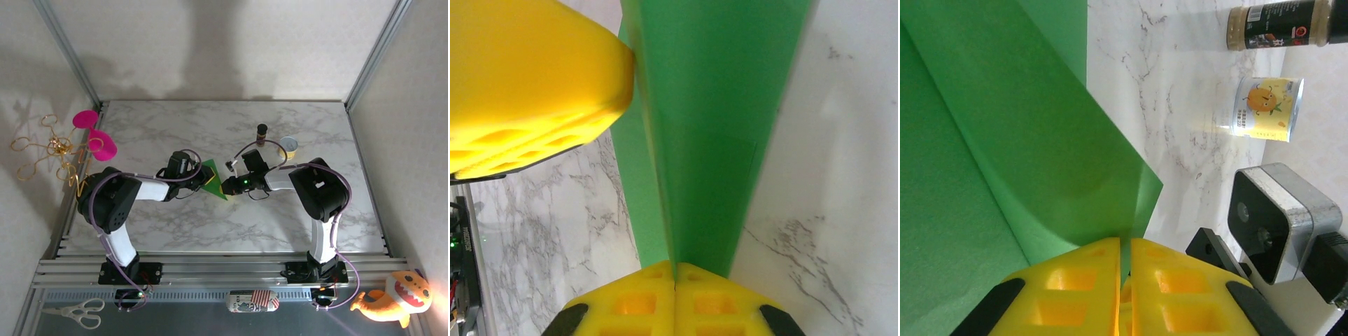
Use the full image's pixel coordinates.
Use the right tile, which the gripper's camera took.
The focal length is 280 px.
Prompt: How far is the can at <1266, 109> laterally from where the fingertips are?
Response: 15.5 centimeters to the right

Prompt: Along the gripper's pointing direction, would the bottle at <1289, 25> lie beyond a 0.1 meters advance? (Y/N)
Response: Y

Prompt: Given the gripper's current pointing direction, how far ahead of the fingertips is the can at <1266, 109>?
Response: around 23.1 centimeters

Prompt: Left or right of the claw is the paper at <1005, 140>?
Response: left

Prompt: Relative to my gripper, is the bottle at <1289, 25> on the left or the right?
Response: right

